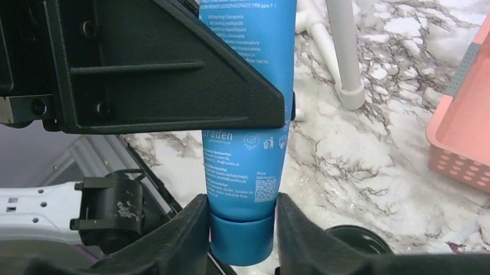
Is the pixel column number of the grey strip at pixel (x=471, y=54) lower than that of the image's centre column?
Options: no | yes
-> no
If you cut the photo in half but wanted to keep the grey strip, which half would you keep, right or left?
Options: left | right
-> right
